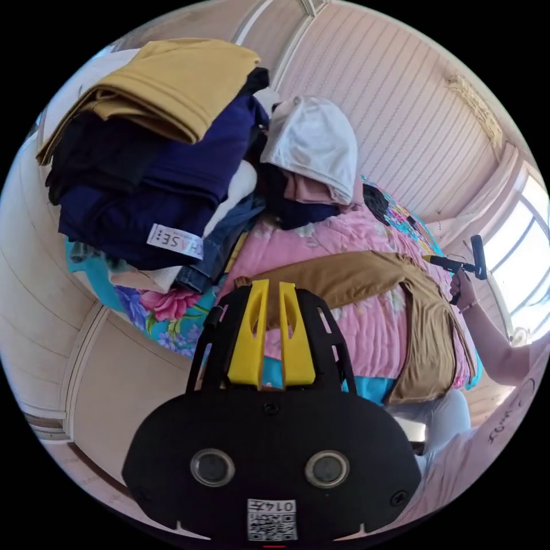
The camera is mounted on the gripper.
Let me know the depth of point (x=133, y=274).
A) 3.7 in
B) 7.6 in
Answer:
B
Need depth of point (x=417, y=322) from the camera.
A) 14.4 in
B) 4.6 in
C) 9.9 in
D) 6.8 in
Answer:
A
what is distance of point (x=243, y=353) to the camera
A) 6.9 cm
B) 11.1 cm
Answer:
A
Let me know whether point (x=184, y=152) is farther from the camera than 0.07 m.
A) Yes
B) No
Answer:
A
